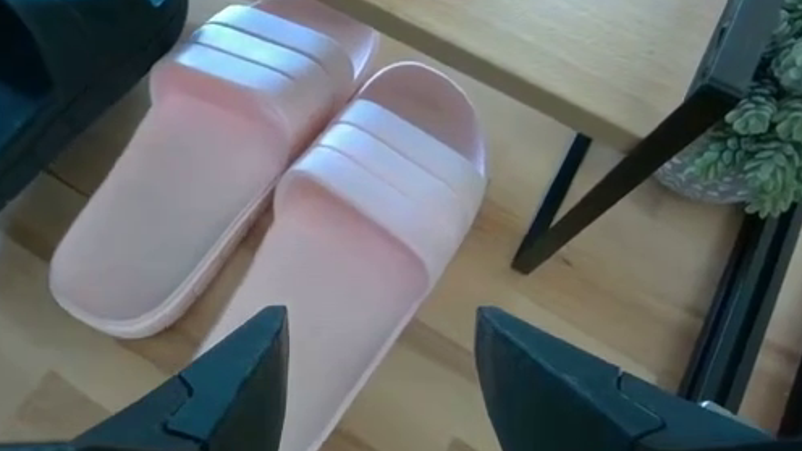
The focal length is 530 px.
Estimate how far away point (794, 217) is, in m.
0.313
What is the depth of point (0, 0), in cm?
23.8
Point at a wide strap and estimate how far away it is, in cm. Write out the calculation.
Location: (409, 185)
Opposite edges: (308, 153), (471, 222)
Size in the image = √((471 - 308)² + (222 - 153)²) = 177 px
Physical size ≈ 9.3 cm
Distance from the camera = focal length · physical size / size in the image = 530 · 9.3 / 177 = 27.8 cm
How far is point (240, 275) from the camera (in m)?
0.304
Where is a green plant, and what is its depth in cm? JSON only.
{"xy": [785, 144], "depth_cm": 23.9}
